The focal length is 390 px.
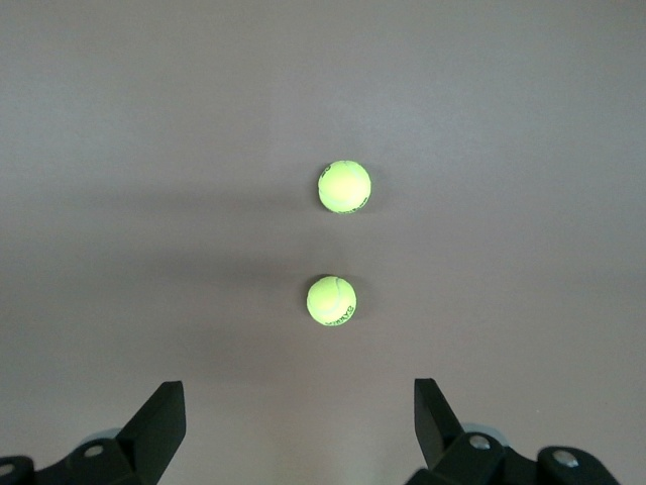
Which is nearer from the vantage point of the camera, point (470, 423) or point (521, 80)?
point (521, 80)

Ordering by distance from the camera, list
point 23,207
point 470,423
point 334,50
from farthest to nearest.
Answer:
point 470,423, point 23,207, point 334,50

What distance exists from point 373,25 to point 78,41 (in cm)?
37.8

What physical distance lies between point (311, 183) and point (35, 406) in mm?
559

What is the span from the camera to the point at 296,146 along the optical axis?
1.710 feet

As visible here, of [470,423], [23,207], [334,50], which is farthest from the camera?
[470,423]

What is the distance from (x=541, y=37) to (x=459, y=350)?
433 mm

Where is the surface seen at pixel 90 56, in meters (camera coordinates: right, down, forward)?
(-0.304, -0.243, 0.500)

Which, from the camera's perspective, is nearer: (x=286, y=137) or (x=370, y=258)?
(x=286, y=137)

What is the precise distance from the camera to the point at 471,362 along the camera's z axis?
0.584 m

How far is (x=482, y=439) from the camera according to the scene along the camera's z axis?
0.341 feet

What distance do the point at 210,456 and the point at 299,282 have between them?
331mm

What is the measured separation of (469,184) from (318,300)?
0.843 ft

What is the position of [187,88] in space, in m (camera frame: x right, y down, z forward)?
(-0.180, -0.203, 0.507)

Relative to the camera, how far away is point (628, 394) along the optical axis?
1.937 ft

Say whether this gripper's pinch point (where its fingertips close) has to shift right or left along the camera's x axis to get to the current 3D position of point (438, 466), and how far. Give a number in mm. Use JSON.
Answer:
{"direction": "right", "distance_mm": 39}

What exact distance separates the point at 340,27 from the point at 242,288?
0.372 meters

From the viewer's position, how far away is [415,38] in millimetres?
489

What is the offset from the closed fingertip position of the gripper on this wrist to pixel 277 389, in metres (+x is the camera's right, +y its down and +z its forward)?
(-0.064, 0.164, 0.436)

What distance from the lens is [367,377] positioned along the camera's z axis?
593mm

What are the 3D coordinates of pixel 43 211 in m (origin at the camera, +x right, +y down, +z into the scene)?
(-0.397, -0.046, 0.545)

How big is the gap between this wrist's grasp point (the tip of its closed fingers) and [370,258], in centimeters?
39.9

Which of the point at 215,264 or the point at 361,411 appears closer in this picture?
the point at 215,264

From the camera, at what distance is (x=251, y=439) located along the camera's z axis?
0.620 meters

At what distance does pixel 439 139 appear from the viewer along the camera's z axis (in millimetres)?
516

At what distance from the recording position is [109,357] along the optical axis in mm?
592

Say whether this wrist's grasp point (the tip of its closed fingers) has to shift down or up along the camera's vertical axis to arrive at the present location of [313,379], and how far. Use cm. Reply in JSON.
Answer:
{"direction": "down", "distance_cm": 14.7}
